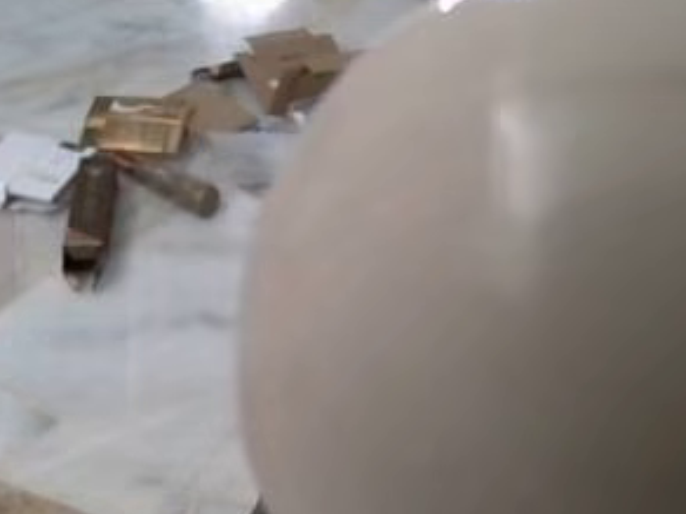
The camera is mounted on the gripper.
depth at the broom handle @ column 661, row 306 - 2.1 in.
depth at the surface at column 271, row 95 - 53.9 in.
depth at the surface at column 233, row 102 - 55.5 in.
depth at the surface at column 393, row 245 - 2.5 in.
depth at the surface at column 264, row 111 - 54.3 in.
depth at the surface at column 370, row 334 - 2.5 in.
